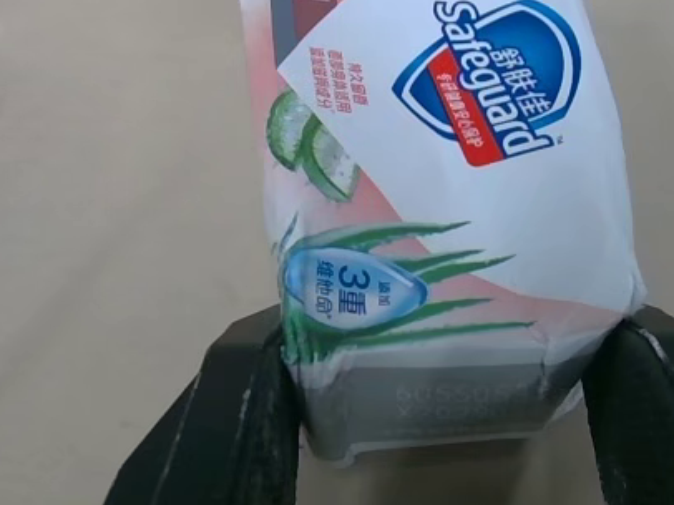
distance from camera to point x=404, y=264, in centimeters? It's 8.2 cm away.
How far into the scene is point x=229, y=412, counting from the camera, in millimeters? Somewhere near 68 mm.
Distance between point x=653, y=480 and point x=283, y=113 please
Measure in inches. About 2.7 in.
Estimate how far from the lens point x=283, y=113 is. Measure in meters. Point x=283, y=113 sits about 0.097 m away.
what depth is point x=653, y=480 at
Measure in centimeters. That's 6.9 cm.
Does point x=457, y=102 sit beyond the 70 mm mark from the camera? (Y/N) Y
